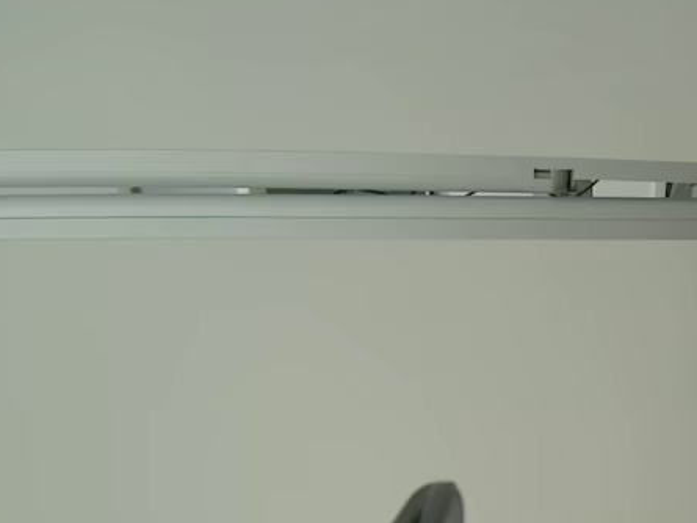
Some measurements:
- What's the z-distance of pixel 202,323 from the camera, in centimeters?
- 78.1cm.
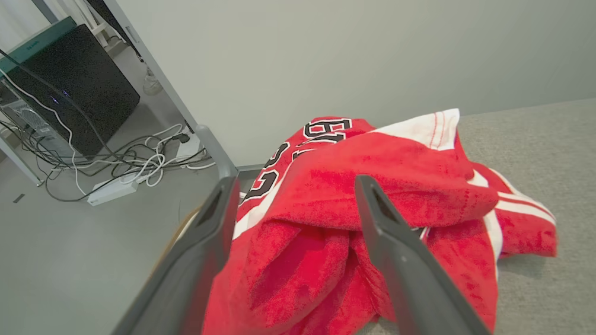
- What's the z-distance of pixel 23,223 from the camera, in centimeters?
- 117.9cm.
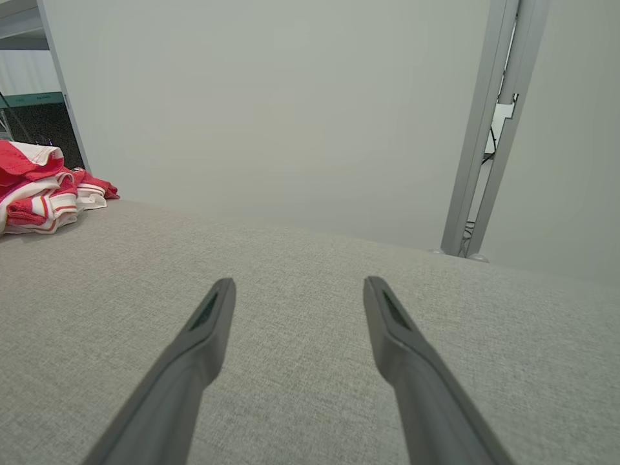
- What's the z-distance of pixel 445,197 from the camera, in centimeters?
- 55.9cm.
